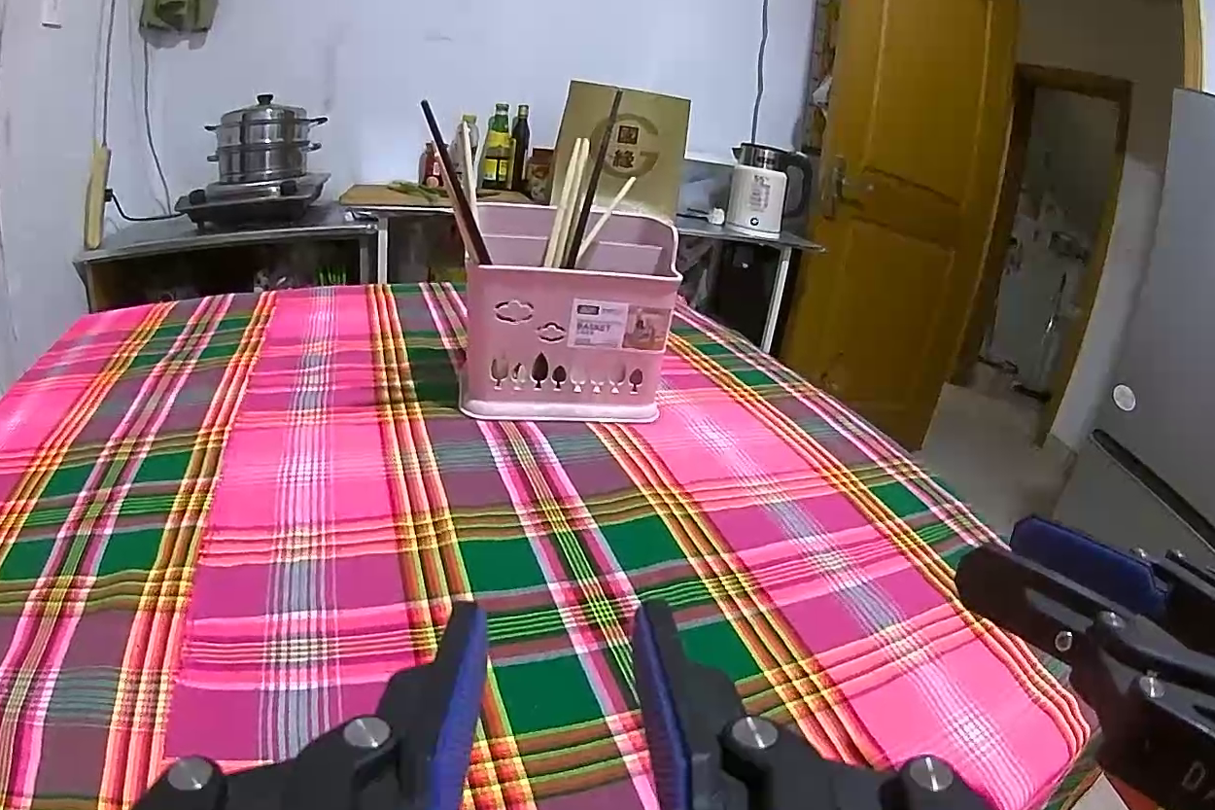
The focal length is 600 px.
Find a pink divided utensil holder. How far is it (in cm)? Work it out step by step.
Position in the image: (556, 341)
Edges: (468, 309), (671, 321)
Span in pixels = √((671 - 468)² + (321 - 309)²) = 203 px
Actual span ≈ 13.8 cm
Distance from the camera = focal length · actual span / span in pixels = 600 · 13.8 / 203 = 40.8 cm
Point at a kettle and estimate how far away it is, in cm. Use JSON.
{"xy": [767, 158], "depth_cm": 127.0}
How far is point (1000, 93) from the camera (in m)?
1.307
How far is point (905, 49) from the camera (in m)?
1.193
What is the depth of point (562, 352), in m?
0.403
